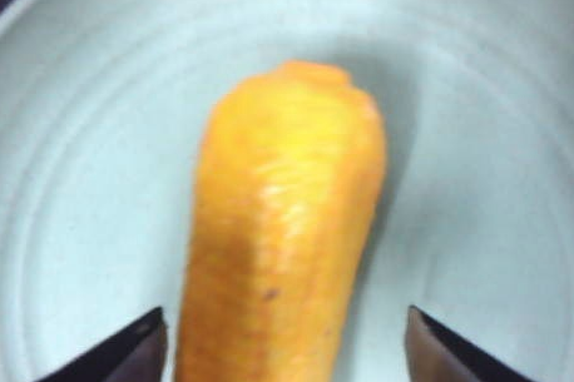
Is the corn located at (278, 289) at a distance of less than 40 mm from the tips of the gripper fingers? yes
